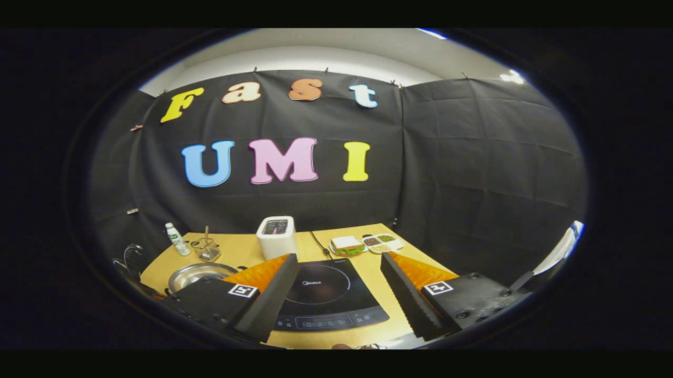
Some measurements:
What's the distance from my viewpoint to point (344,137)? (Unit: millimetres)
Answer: 898 mm
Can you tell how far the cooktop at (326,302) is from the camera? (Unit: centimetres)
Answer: 30 cm
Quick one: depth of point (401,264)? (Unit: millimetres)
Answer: 112 mm
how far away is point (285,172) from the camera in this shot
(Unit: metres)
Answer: 0.85 m
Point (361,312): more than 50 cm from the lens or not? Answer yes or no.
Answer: No
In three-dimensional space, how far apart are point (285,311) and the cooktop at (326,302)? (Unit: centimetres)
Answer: 10 cm
